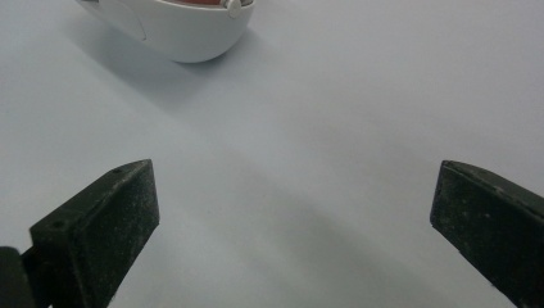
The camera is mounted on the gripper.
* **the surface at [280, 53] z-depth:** 19 centimeters.
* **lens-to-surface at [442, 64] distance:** 18 centimeters.
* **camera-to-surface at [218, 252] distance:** 14 centimeters.
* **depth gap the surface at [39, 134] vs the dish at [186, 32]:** 3 centimeters.
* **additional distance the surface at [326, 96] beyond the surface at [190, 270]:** 4 centimeters.
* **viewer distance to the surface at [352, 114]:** 17 centimeters.
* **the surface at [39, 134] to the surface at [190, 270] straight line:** 13 centimeters.
